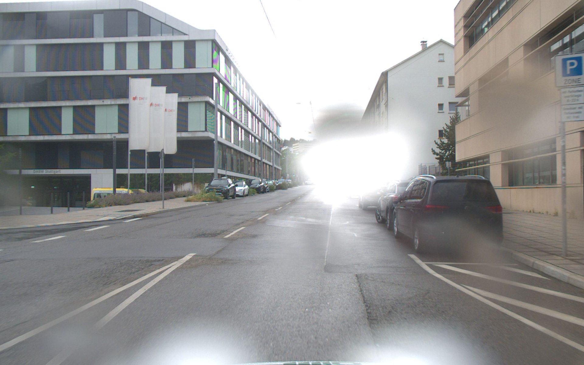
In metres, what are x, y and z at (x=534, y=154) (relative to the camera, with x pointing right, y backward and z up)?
(10.70, -22.08, 1.08)

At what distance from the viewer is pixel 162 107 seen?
35421mm

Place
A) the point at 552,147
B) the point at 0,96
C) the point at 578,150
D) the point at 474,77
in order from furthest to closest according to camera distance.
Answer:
the point at 0,96 → the point at 474,77 → the point at 552,147 → the point at 578,150

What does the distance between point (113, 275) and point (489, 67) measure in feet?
77.6

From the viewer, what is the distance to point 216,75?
186 ft

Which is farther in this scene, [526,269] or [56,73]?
[56,73]

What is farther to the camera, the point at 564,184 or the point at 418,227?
the point at 564,184

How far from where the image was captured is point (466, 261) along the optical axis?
965cm

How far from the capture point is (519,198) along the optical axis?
22.5 m

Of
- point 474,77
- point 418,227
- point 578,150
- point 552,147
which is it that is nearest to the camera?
point 418,227

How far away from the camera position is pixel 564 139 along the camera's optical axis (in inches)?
712

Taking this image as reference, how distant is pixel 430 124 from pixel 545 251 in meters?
45.7

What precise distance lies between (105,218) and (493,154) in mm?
19331

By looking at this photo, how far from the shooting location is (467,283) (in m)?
7.39

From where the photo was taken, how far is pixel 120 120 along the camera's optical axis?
178 ft

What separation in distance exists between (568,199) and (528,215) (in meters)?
1.50

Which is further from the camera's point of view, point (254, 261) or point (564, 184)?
point (564, 184)

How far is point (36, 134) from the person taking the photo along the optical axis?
2198 inches

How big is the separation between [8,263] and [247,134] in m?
69.0

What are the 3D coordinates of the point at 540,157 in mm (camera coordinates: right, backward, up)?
(10348, -20902, 890)

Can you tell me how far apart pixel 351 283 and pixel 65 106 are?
182ft

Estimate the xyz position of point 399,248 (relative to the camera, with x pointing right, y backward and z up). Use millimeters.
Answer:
(2346, -11206, -1510)

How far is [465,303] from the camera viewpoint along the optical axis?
6212mm
